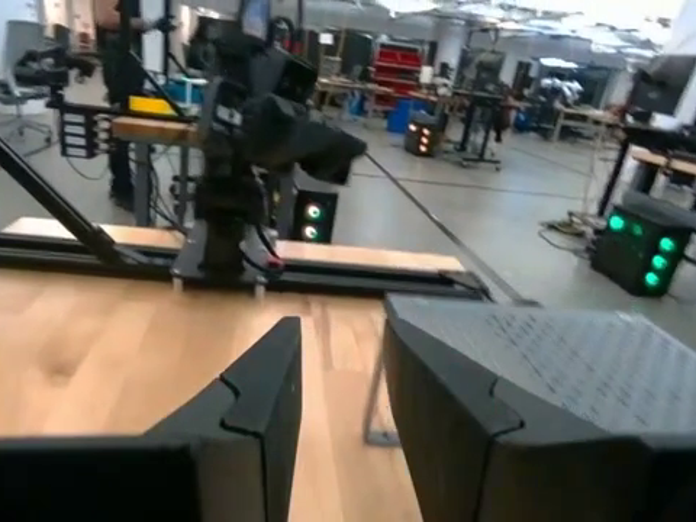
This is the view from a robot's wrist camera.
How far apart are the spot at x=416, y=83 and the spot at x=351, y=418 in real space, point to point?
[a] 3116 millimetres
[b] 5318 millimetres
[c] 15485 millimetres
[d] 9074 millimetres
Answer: [b] 5318 millimetres
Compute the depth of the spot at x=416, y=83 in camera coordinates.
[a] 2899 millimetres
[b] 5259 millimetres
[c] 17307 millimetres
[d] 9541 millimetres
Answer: [b] 5259 millimetres
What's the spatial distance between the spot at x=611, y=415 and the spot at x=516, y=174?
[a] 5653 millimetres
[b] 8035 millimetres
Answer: [a] 5653 millimetres
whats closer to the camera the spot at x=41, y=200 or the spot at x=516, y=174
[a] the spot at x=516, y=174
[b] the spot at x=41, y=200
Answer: [b] the spot at x=41, y=200
